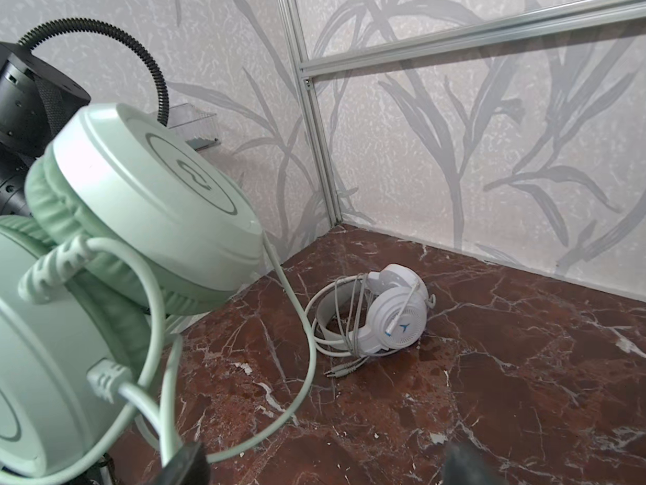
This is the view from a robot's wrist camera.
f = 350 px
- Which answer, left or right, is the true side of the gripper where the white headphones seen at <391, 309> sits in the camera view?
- Right.
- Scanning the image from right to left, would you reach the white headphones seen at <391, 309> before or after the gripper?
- Before.
